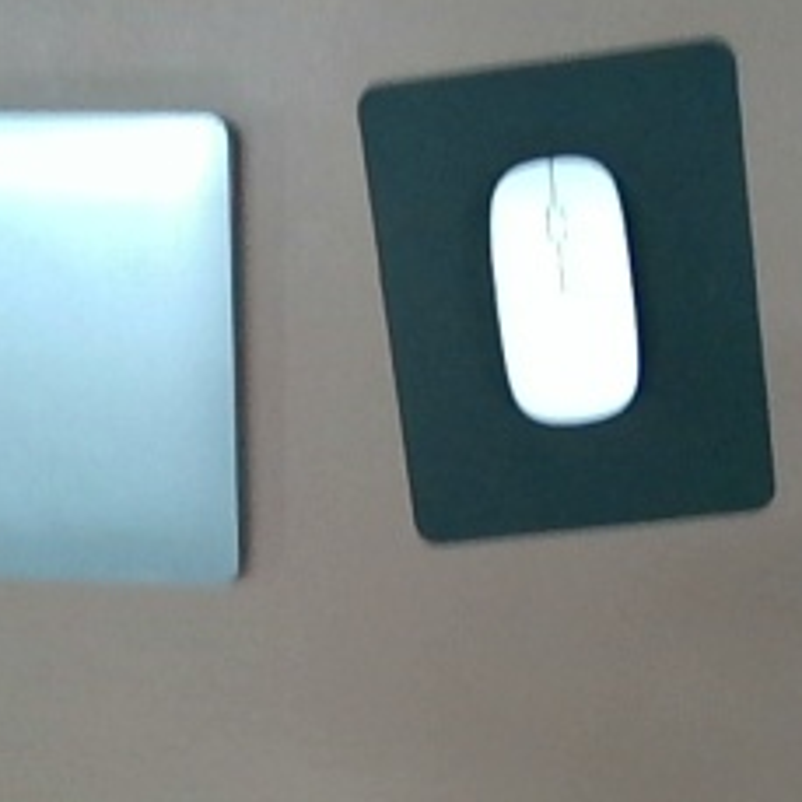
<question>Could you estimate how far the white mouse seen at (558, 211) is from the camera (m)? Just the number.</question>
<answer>0.575</answer>
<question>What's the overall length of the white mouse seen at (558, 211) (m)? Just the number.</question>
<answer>0.115</answer>
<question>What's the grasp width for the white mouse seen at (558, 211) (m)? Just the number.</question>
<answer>0.057</answer>
